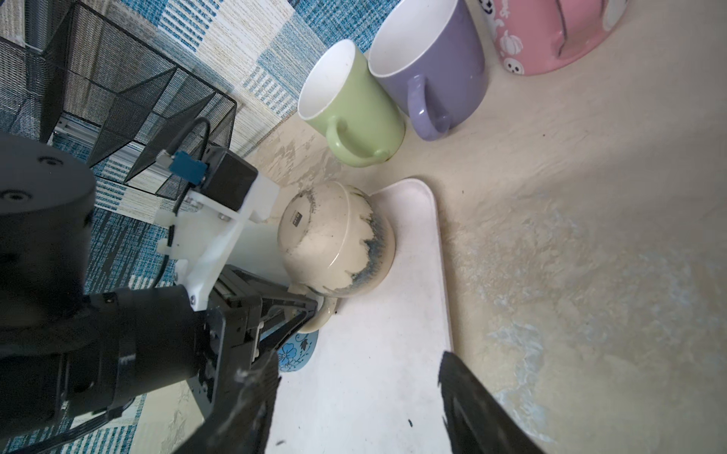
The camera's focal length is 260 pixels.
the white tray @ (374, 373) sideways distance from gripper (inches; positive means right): 0.5
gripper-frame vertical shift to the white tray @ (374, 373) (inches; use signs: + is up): -4.9
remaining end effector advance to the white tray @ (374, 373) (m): 0.087
